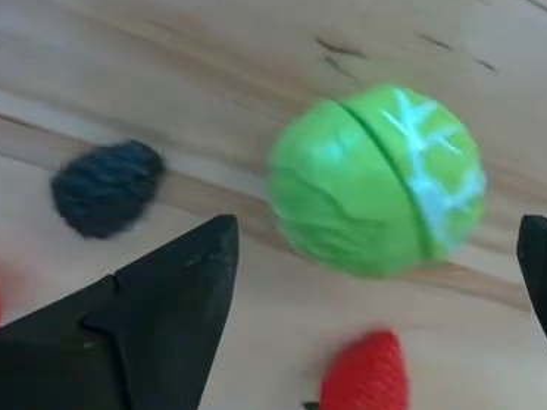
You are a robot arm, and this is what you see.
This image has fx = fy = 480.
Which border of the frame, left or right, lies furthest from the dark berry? right
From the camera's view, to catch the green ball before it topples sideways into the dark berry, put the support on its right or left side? left
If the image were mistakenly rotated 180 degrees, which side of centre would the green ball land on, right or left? left
